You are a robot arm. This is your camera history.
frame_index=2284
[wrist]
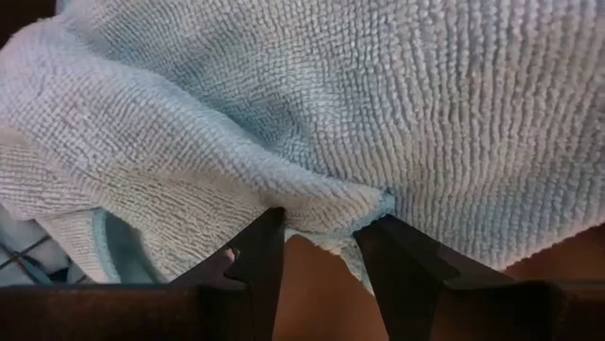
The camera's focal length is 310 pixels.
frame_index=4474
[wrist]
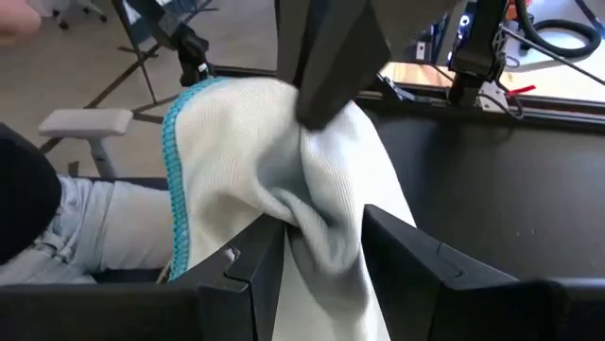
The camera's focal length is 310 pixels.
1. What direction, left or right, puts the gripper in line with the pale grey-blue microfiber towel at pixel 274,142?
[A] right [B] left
[B]
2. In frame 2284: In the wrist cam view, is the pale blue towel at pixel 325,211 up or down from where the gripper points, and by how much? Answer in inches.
Up by 0.4 inches.
